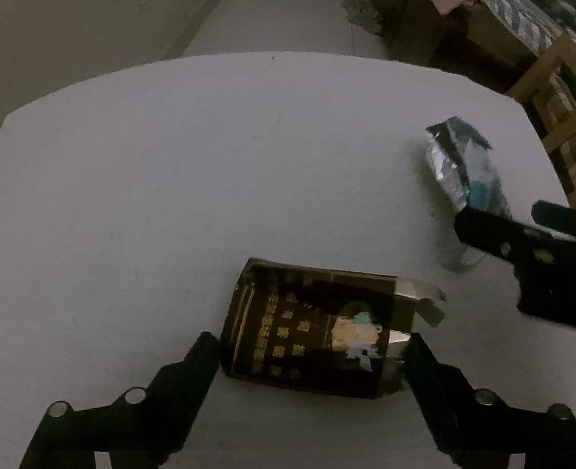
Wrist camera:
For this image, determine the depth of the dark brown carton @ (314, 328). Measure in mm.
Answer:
Looks like 108 mm.
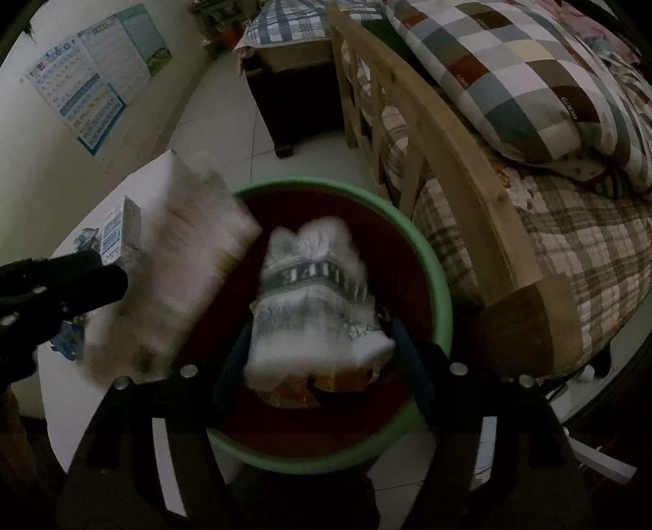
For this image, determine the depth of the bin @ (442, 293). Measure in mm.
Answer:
Looks like 146 mm.
